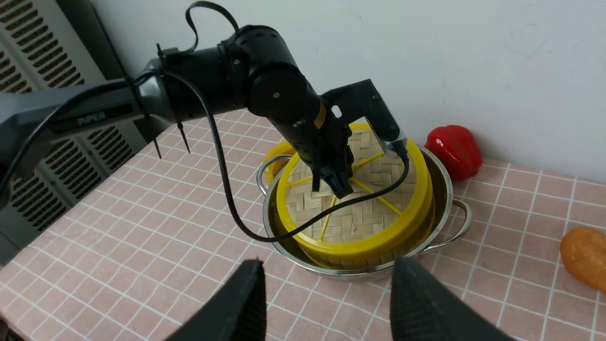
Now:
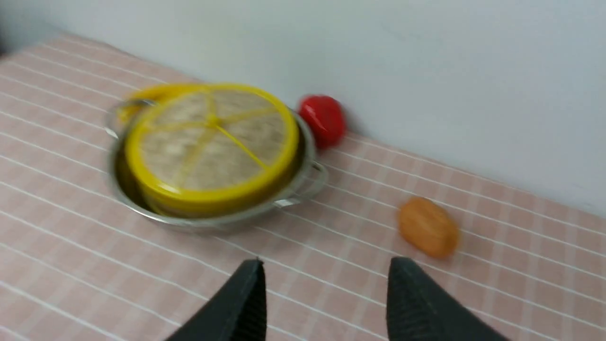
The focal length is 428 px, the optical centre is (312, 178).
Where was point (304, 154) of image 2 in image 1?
[446, 192]
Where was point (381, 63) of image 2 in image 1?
[517, 87]
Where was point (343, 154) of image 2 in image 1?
[484, 184]
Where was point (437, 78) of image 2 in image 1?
[586, 94]
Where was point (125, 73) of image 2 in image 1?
[267, 130]
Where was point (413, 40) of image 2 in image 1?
[551, 60]
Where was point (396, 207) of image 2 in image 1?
[557, 239]
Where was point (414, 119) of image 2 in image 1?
[564, 138]
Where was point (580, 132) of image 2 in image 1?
out of view
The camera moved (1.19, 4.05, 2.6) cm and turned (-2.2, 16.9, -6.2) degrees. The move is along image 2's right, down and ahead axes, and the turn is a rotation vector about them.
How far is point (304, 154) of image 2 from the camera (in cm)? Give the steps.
In image 1: (446, 192)
Lens distortion: small
Without the rotation = (446, 192) rotated by (2.2, -16.9, 6.2) degrees = (314, 182)
Parallax in y = 182 − 154 = 28 px
Pixels from centre = 182 − 178 = 4 px
Depth = (focal length × move down − pixels from centre × move ahead) / parallax = (428 × 4.05 − 4 × 2.6) / 28 = (1733.4 − 10.4) / 28 = 1723 / 28 = 61.5 cm
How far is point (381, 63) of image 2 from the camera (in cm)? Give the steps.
In image 1: (517, 87)
Lens distortion: small
Without the rotation = (517, 87) rotated by (2.2, -16.9, 6.2) degrees = (387, 93)
Parallax in y = 93 − 63 = 30 px
Pixels from centre = 93 − 178 = -85 px
Depth = (focal length × move down − pixels from centre × move ahead) / parallax = (428 × 4.05 − (-85) × 2.6) / 30 = (1733.4 − (-221)) / 30 = 1954.4 / 30 = 65.1 cm
